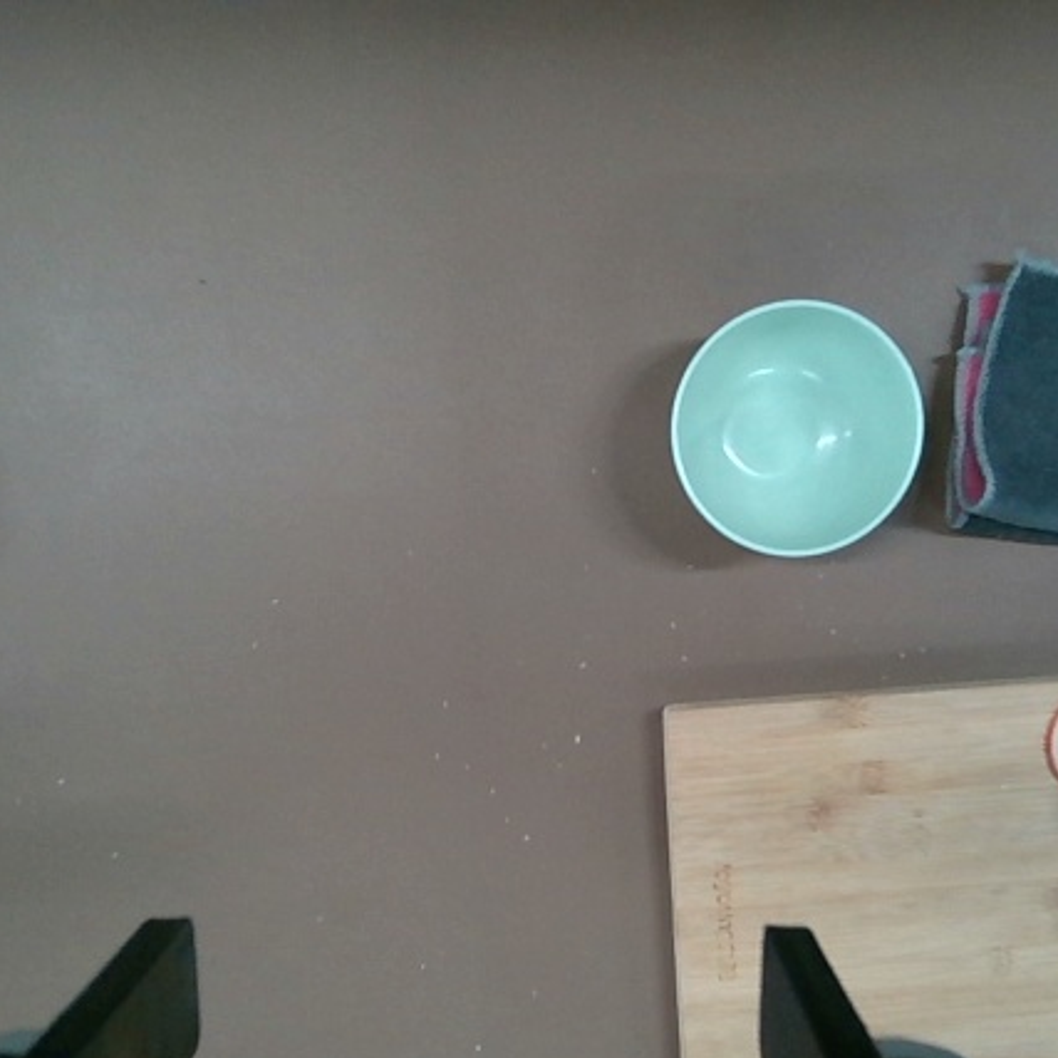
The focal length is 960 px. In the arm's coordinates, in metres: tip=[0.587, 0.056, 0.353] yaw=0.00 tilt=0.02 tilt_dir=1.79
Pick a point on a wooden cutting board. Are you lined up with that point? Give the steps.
Wooden cutting board: at (900, 823)
Spot straight below the gripper: (528, 647)
Error right in the image ~ 0.200 m
Error up in the image ~ -0.099 m
Image right, in the arm's axes = (cos(yaw), sin(yaw)) = (cos(0.00), sin(0.00)) = (1.000, 0.000)
Image up, in the arm's axes = (-sin(yaw), cos(yaw)) = (0.000, 1.000)
Move = error right * image right + error up * image up = 0.200 * (1.000, 0.000) + (-0.099) * (0.000, 1.000) = (0.200, -0.099) m
Target = tip + move = (0.587, 0.056) + (0.200, -0.099) = (0.787, -0.043) m
Length of the move = sqrt(0.200**2 + (-0.099)**2) = 0.223 m
Lined up (within 0.02 m)? 0.223 >= 0.02, so no
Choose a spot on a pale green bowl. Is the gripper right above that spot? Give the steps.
Pale green bowl: at (796, 415)
Spot straight below the gripper: (528, 647)
Error right in the image ~ 0.139 m
Error up in the image ~ 0.120 m
Image right, in the arm's axes = (cos(yaw), sin(yaw)) = (cos(0.00), sin(0.00)) = (1.000, 0.000)
Image up, in the arm's axes = (-sin(yaw), cos(yaw)) = (0.000, 1.000)
Move = error right * image right + error up * image up = 0.139 * (1.000, 0.000) + 0.120 * (0.000, 1.000) = (0.139, 0.120) m
Target = tip + move = (0.587, 0.056) + (0.139, 0.120) = (0.726, 0.176) m
Length of the move = sqrt(0.139**2 + 0.120**2) = 0.184 m
Lined up (within 0.02 m)? 0.184 >= 0.02, so no
